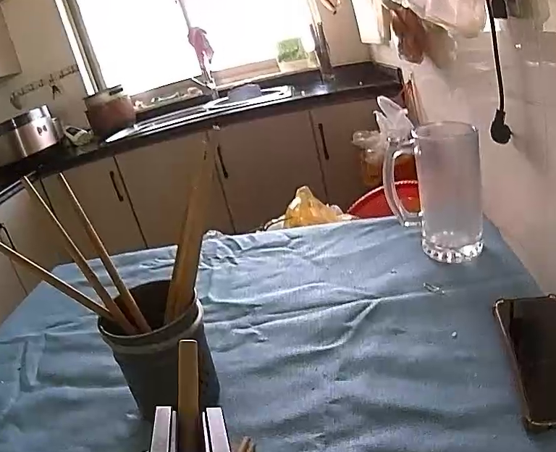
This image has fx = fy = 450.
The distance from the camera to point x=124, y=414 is 352 millimeters.
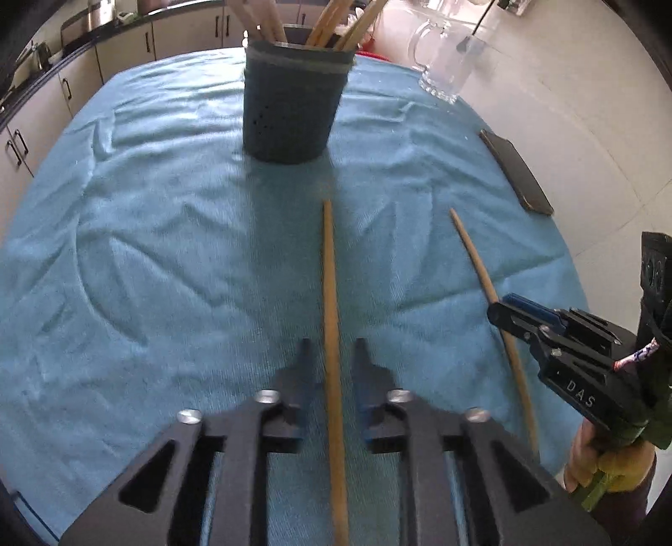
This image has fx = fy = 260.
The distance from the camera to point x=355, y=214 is 182 millimeters.
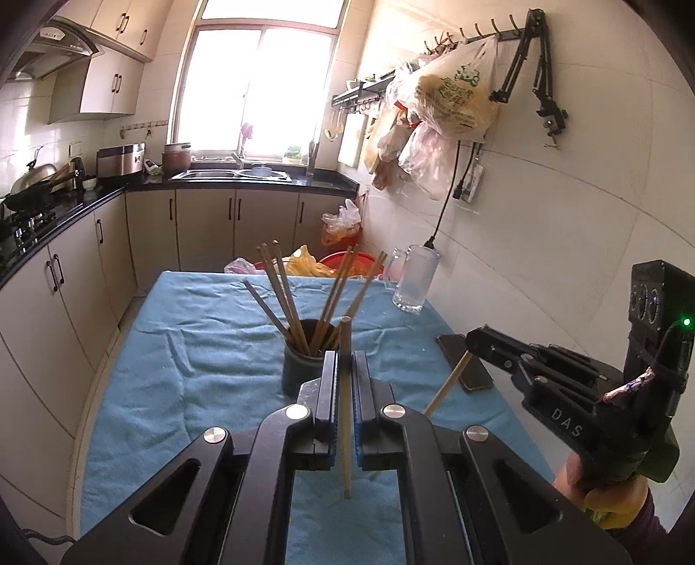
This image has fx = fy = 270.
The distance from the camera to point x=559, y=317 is 429 millimeters.
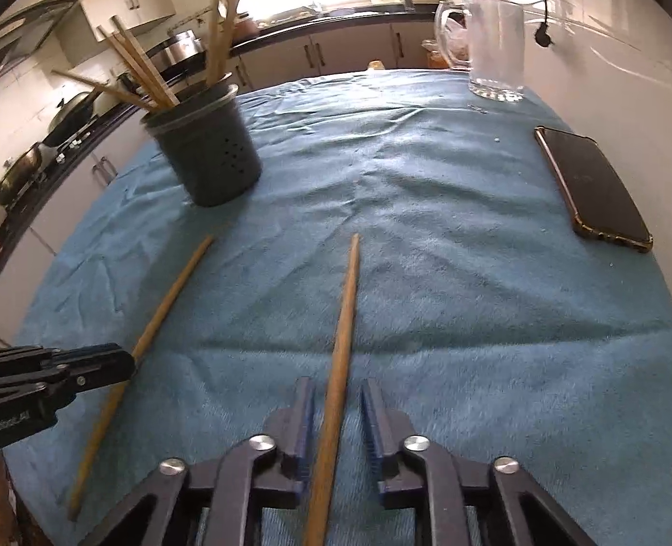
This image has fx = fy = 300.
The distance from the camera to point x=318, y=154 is 259 millimeters.
